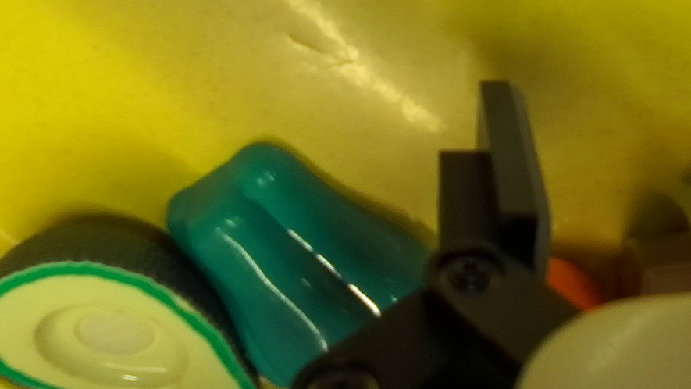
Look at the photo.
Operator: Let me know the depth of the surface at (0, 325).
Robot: 17.8 centimetres
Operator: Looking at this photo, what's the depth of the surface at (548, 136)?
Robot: 17.1 centimetres
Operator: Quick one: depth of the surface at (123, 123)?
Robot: 17.5 centimetres
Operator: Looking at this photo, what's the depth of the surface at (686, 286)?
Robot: 16.3 centimetres
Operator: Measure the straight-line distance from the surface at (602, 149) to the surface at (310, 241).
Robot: 6.4 centimetres
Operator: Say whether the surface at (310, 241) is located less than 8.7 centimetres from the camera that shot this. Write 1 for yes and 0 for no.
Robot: 0
